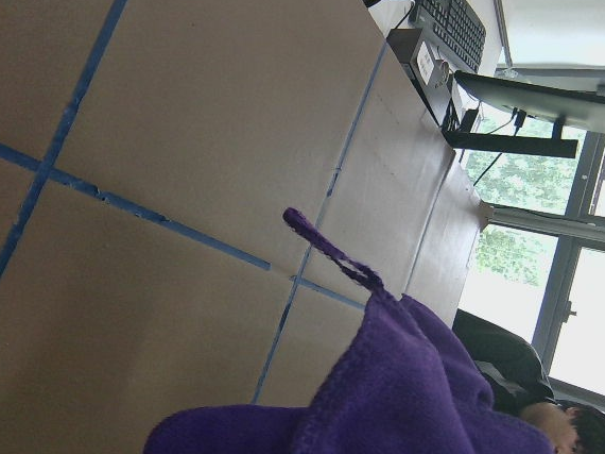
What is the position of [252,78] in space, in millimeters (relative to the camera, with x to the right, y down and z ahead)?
(-57, -169, 558)

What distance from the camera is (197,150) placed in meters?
0.518

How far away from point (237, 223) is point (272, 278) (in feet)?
0.372

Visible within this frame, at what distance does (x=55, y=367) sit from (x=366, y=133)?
0.549 m

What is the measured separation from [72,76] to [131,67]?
55 mm

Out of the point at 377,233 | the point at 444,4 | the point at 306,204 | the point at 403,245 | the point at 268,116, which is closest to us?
the point at 268,116

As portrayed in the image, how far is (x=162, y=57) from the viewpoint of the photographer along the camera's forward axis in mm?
460

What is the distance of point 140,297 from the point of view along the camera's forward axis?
499 mm

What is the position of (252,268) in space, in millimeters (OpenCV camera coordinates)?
(-64, 53, 630)

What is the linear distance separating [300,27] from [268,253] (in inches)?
11.35

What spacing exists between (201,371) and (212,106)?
0.309 m

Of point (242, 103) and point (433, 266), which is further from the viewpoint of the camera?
point (433, 266)

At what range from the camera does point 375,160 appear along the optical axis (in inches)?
32.71

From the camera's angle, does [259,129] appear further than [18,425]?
Yes

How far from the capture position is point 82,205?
1.403 ft

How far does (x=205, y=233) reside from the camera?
0.552m

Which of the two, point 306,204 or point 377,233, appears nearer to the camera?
point 306,204

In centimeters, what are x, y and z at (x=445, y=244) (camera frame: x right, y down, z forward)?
(35.0, 4.2, 120.9)

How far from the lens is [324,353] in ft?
2.718

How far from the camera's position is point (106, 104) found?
0.426 m

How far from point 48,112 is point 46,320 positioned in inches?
6.88

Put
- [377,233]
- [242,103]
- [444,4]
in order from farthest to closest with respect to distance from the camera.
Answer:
[444,4]
[377,233]
[242,103]

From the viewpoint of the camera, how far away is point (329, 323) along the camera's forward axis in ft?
2.705
